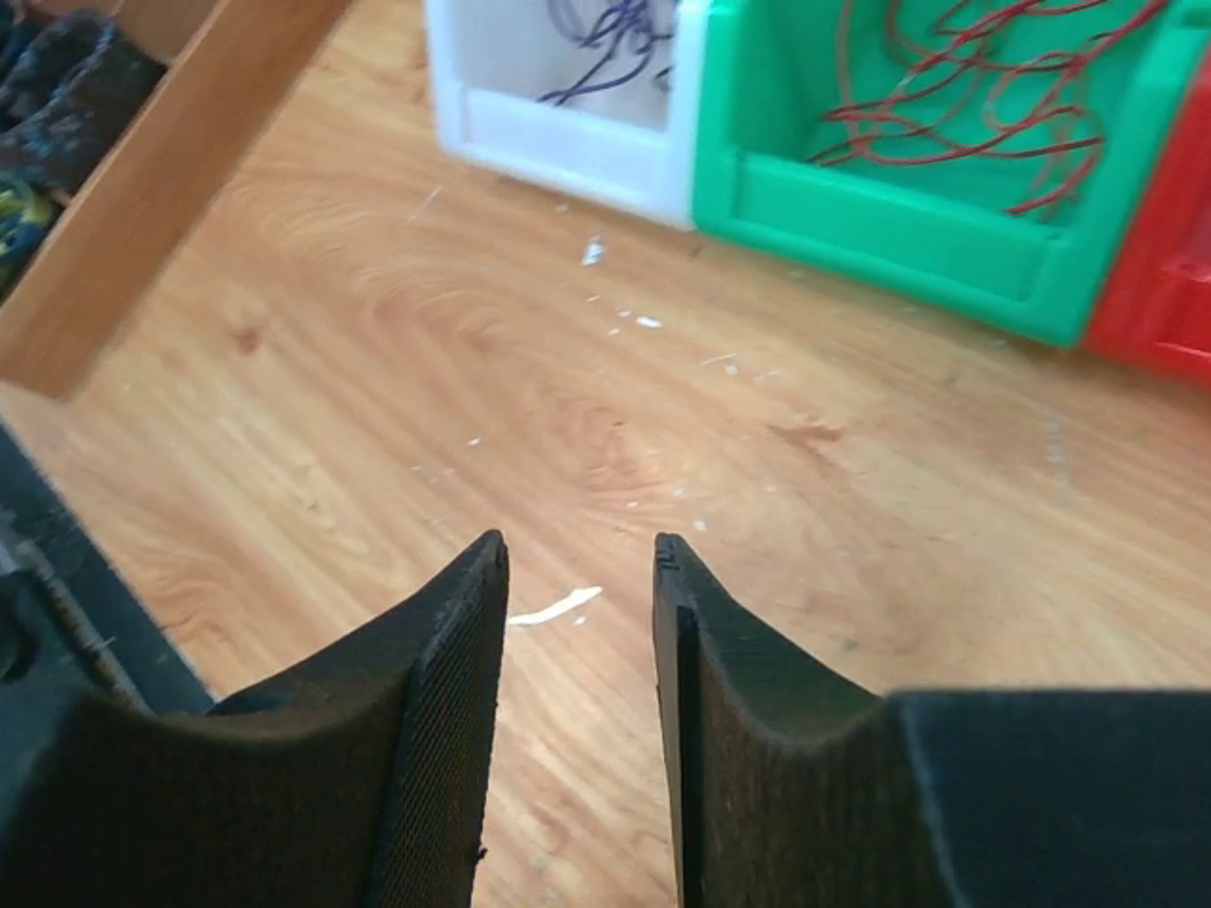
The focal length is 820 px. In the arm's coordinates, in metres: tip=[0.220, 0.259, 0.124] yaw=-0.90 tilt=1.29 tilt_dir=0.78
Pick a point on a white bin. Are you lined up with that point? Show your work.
White bin: pixel (602, 146)
Spot straight below the gripper: (726, 651)
Gap right in the image: about -0.024 m
Gap up in the image: about 0.163 m
Image right, in the arm's axes = (cos(yaw), sin(yaw)) = (cos(-0.90), sin(-0.90)) = (0.622, -0.783)
Image up, in the arm's axes = (-sin(yaw), cos(yaw)) = (0.783, 0.622)
Move = gap right * image right + gap up * image up = -0.024 * (0.622, -0.783) + 0.163 * (0.783, 0.622) = (0.113, 0.120) m
New position = tip + move = (0.220, 0.259) + (0.113, 0.120) = (0.333, 0.379) m
Distance to move = sqrt(0.113^2 + 0.120^2) = 0.165 m
Lined up (within 0.02 m)? 0.165 >= 0.02, so no
